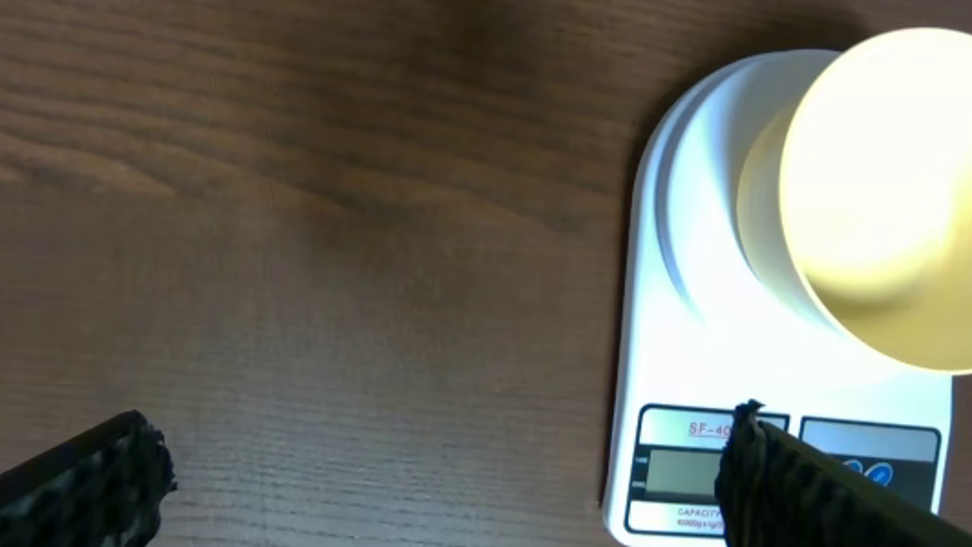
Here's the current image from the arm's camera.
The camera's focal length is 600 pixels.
By how much should the gripper move forward to bring its tips level with the white scale at <720, 348>?
[A] 3.2cm
[B] 1.6cm
[C] 13.4cm
[D] 6.5cm
C
How far must you still advance to be level with the pale yellow bowl at <883, 183>?
[A] 15.9cm
[B] 34.1cm
[C] 73.3cm
[D] 7.4cm
A
I need to center on the pale yellow bowl at <883, 183>. Shift left or right?
[A] right
[B] left
A
